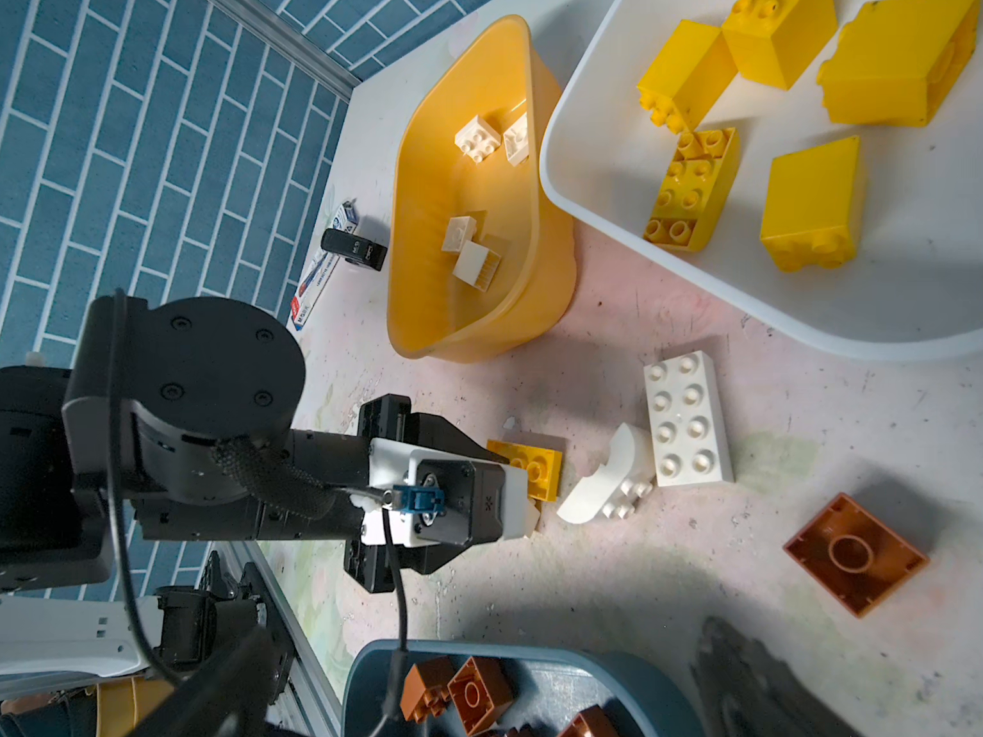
Q: If I slice the image with a vertical cut through the gripper, which piece, left or right, would not contain the small white brick at (681, 382)?
A: Left.
Q: If the small white brick at (681, 382) were nudged away from the picture's centre line, which way would it travel, left or right?
A: Right.
